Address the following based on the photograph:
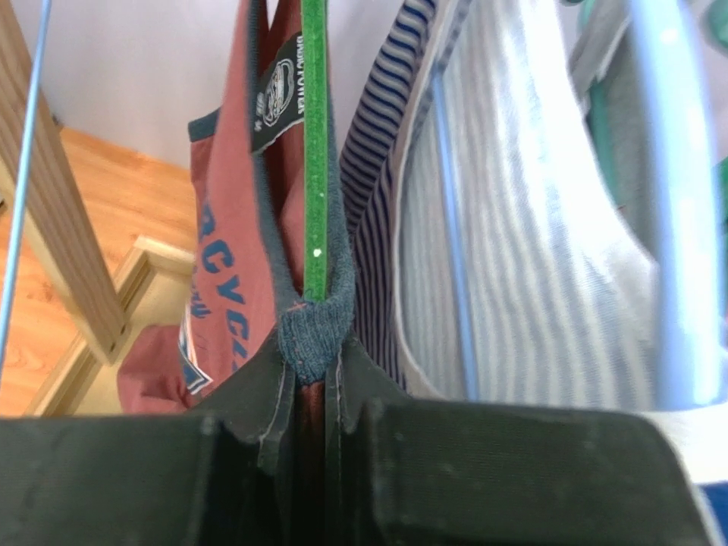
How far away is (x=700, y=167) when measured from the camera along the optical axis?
0.11 meters

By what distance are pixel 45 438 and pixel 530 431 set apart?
33 millimetres

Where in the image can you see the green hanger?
(315, 171)

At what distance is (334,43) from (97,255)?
0.968ft

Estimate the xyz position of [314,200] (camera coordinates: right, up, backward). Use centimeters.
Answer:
(-1.1, 1.6, -10.7)

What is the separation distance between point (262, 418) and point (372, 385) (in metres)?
0.03

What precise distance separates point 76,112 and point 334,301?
2.245 feet

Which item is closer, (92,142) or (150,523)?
(150,523)

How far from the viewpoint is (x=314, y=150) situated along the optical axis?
109 millimetres

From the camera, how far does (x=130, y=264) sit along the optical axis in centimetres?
51.9

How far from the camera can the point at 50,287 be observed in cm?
53.3

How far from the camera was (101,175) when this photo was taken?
0.63 meters

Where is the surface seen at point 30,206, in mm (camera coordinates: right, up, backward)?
(-211, 42, -286)

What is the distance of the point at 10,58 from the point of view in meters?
0.23

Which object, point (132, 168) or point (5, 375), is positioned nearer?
point (5, 375)

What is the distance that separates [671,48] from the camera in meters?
0.11

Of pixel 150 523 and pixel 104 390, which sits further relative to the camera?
pixel 104 390

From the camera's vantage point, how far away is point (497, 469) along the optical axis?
3.3 cm
